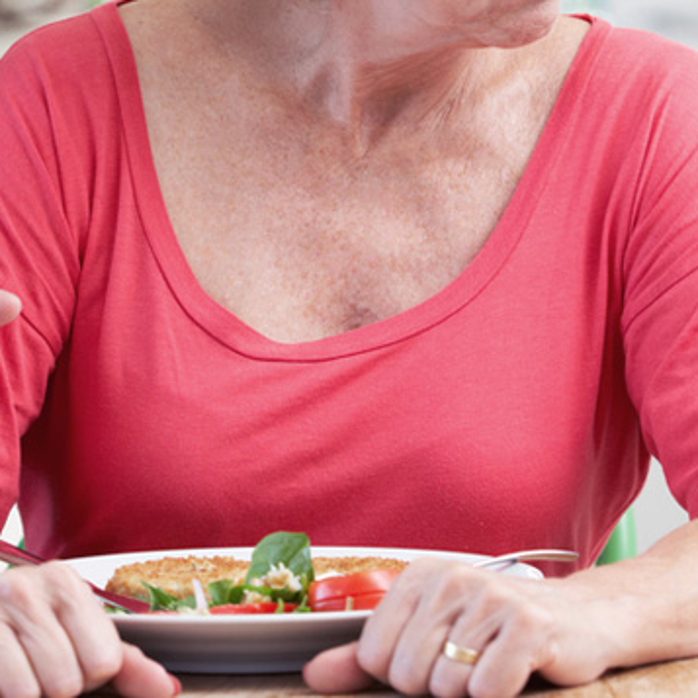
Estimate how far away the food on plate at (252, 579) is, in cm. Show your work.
Edges: (110, 577), (402, 567)
Real span ~ 13.7 cm
Apparent span = sqrt((402 - 110)**2 + (577 - 567)**2) = 292 px
Focal length ~ 3970 px
Distance from the camera = focal length * real span / apparent span = 3970 * 13.7 / 292 = 186.3 cm
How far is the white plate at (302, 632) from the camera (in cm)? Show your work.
Edges: (68, 561), (480, 561)
Real span ~ 18.7 cm
Apparent span = 480 - 68 = 412 px
Distance from the camera = focal length * real span / apparent span = 3970 * 18.7 / 412 = 180.2 cm
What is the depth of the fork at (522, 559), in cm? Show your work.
Edges: (478, 563), (577, 553)
Real span ~ 4.7 cm
Apparent span = sqrt((577 - 478)**2 + (563 - 553)**2) = 100 px
Distance from the camera = focal length * real span / apparent span = 3970 * 4.7 / 100 = 186.6 cm
